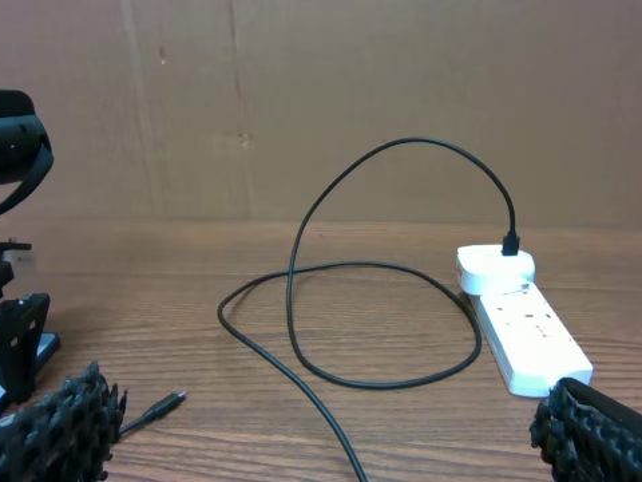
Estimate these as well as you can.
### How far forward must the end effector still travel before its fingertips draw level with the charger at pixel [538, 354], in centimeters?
20.0 centimeters

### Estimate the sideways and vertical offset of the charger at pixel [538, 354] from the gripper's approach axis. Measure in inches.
right 6.1 inches / down 5.9 inches

